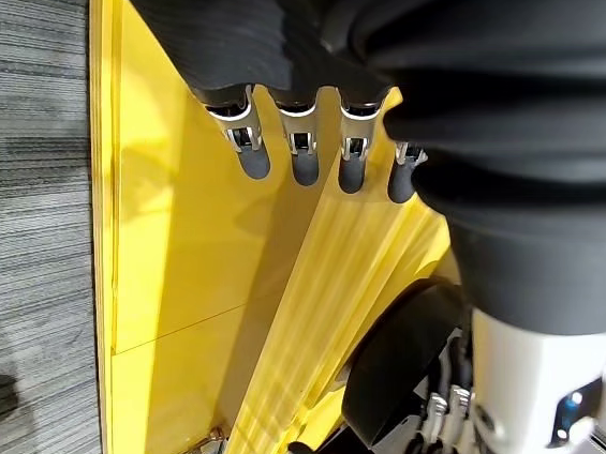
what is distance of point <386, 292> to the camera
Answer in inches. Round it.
7 in
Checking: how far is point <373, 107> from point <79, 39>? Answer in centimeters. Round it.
55 cm
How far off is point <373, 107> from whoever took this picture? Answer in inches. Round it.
4 in
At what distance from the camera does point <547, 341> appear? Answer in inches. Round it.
3 in
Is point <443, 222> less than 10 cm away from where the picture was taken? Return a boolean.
false
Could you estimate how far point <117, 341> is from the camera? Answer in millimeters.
590 mm
